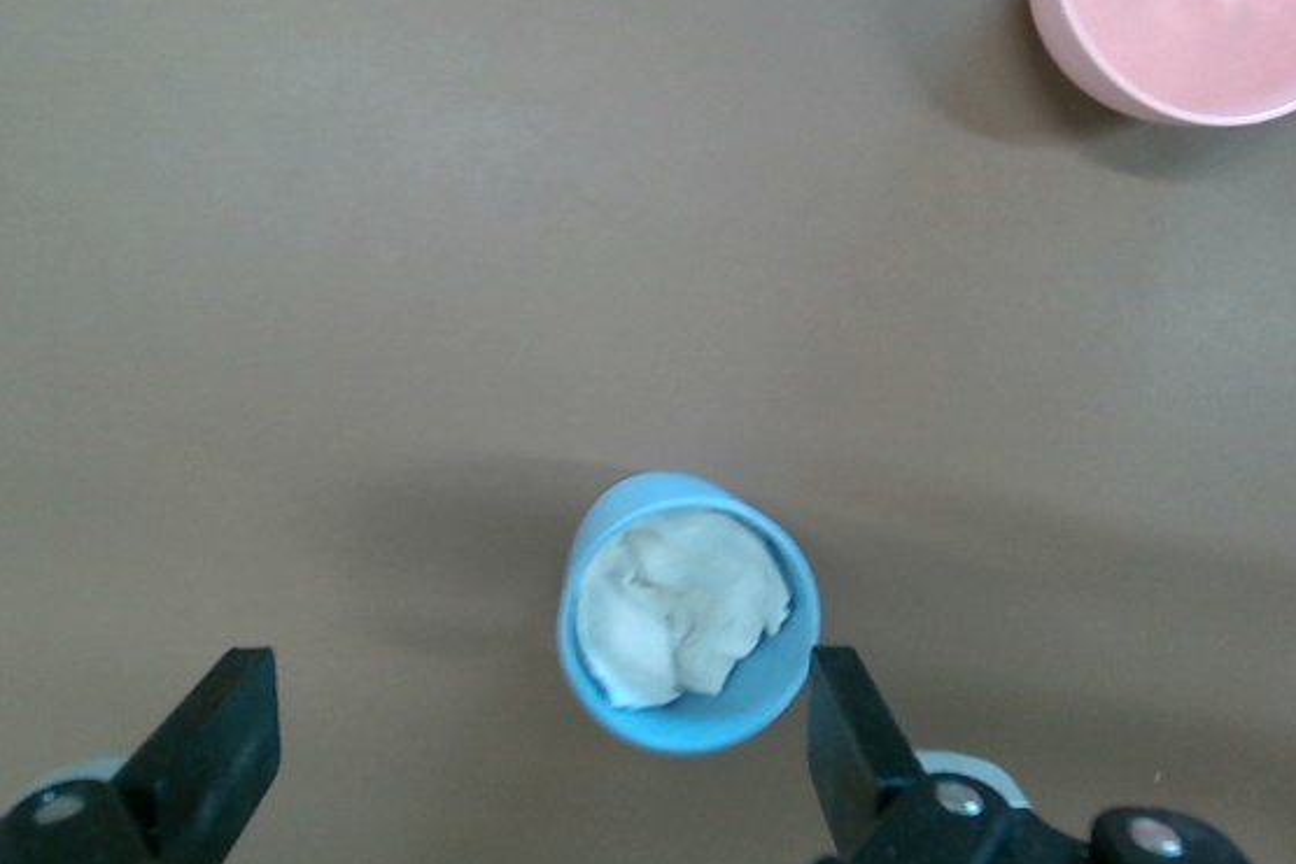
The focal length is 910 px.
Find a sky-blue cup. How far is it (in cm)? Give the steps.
Pixel: (695, 723)
Opposite edges: (646, 748), (726, 493)
Span in pixels = √((726 - 646)² + (748 - 493)²) = 267 px
Physical span ≈ 8.3 cm
Distance = focal length × physical span / span in pixels = 910 × 8.3 / 267 = 28.3 cm
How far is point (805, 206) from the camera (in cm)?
37.5
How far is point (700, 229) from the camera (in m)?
0.37
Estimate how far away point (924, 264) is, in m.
0.38
